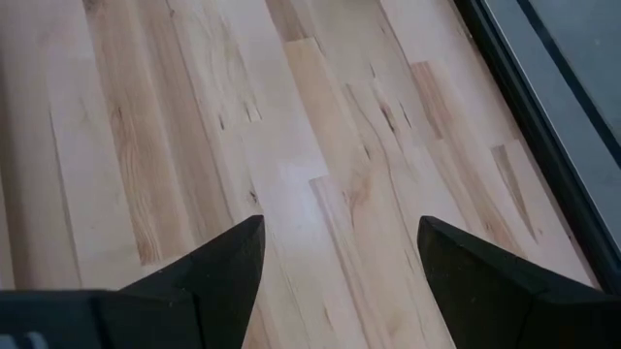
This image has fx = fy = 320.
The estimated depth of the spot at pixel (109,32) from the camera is 30.6 cm.
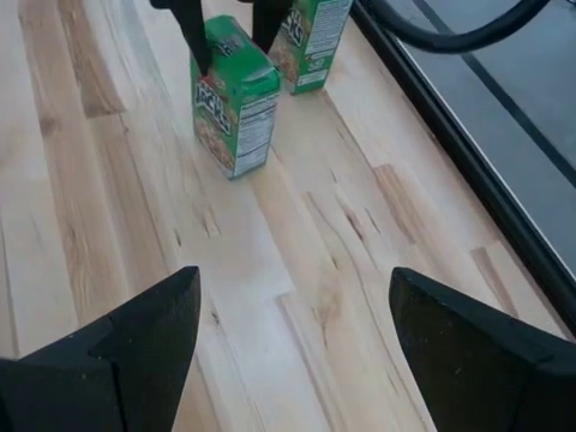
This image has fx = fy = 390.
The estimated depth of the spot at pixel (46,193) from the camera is 33.9 cm.
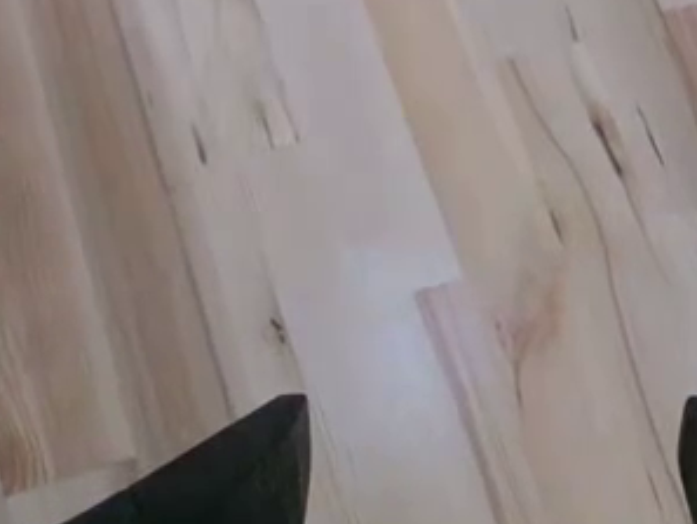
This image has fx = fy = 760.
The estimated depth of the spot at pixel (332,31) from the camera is 32.5 cm.
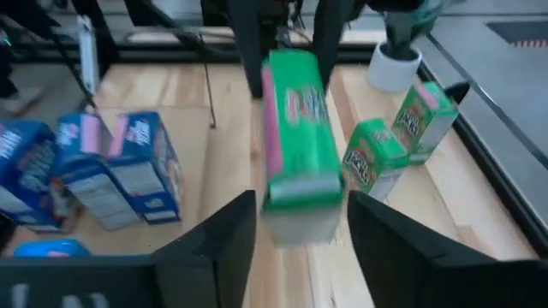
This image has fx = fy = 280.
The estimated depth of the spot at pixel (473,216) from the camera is 42.5 cm.
